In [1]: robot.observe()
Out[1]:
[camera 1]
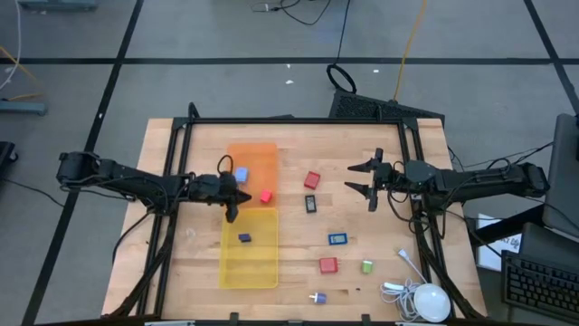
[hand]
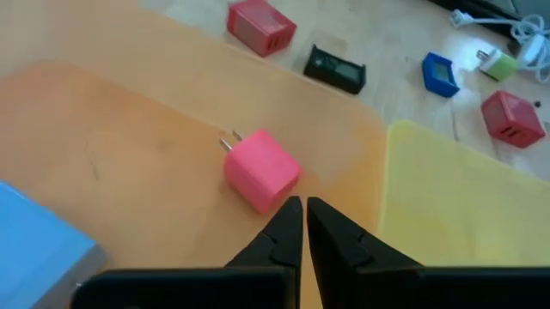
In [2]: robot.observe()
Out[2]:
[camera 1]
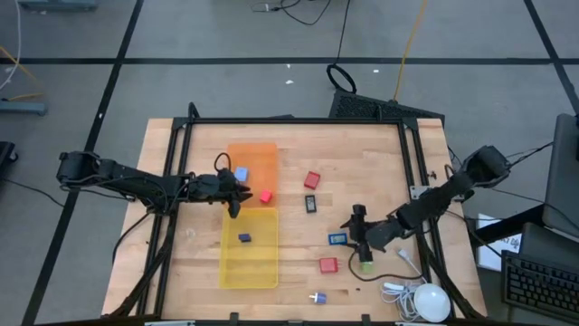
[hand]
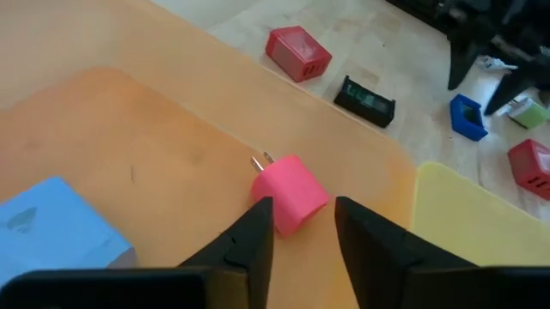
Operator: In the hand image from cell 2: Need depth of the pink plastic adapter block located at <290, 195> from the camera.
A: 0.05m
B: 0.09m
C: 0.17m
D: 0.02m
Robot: C
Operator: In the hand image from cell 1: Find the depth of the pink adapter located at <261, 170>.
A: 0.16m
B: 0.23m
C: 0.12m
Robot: A
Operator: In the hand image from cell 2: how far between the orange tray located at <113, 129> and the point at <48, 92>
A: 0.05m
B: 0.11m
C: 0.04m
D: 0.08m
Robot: A
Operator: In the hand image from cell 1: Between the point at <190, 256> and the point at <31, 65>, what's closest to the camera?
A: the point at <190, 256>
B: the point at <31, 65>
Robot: A
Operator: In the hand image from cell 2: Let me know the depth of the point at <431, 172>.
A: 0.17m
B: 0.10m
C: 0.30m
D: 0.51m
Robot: A
